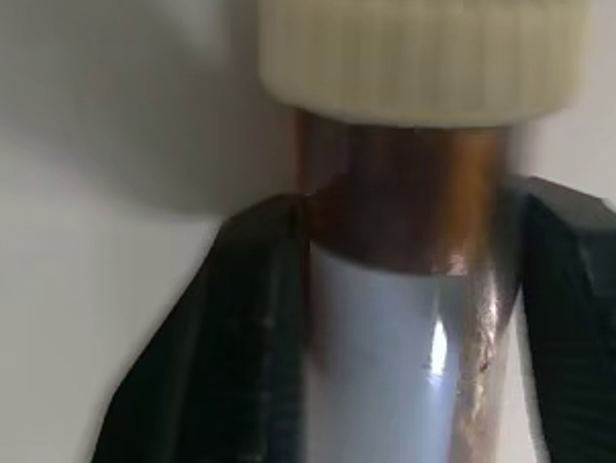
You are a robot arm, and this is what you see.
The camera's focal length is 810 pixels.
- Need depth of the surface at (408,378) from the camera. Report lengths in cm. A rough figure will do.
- 9 cm
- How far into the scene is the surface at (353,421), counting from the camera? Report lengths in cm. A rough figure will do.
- 10 cm
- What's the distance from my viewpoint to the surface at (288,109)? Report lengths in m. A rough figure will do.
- 0.10 m
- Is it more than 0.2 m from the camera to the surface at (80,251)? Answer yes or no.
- no
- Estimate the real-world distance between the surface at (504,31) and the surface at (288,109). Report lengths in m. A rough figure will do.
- 0.04 m
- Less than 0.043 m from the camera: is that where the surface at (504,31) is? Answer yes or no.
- no
